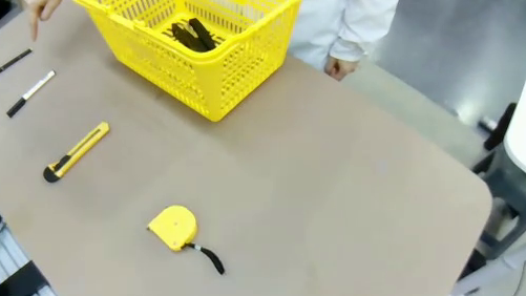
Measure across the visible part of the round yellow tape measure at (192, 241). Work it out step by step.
Actual span ≈ 12.4 cm
Endpoints: (160, 212), (224, 270)
Apparent span = sqrt((224 - 160)^2 + (270 - 212)^2) = 86 px
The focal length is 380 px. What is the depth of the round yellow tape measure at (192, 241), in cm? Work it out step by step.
Distance = focal length * actual span / apparent span = 380 * 12.4 / 86 = 54.8 cm
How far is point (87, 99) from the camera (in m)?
0.680
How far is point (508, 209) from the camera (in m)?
1.470
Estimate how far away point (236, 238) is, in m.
0.545
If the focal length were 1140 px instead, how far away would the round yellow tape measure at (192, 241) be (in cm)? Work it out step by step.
Distance = focal length * actual span / apparent span = 1140 * 12.4 / 86 = 164.4 cm
